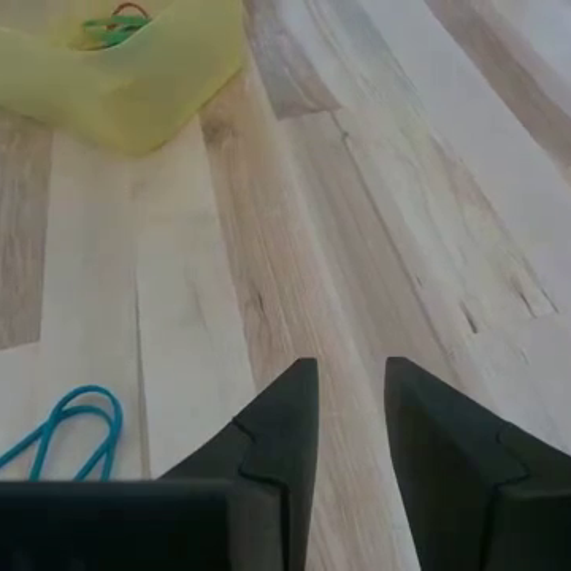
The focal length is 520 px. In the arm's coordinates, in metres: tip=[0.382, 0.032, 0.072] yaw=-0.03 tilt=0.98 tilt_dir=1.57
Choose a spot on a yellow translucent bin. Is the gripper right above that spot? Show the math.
Yellow translucent bin: at (122, 92)
Spot straight below the gripper: (346, 489)
Gap right in the picture ~ -0.110 m
Gap up in the picture ~ 0.193 m
Picture right, in the arm's axes = (cos(yaw), sin(yaw)) = (cos(-0.03), sin(-0.03)) = (1.000, -0.030)
Picture up, in the arm's axes = (-sin(yaw), cos(yaw)) = (0.030, 1.000)
Move = gap right * picture right + gap up * picture up = -0.110 * (1.000, -0.030) + 0.193 * (0.030, 1.000) = (-0.104, 0.196) m
Goal = tip + move = (0.382, 0.032) + (-0.104, 0.196) = (0.278, 0.228) m
Length of the move = sqrt((-0.104)**2 + 0.196**2) = 0.222 m
Lined up (within 0.02 m)? 0.222 >= 0.02, so no
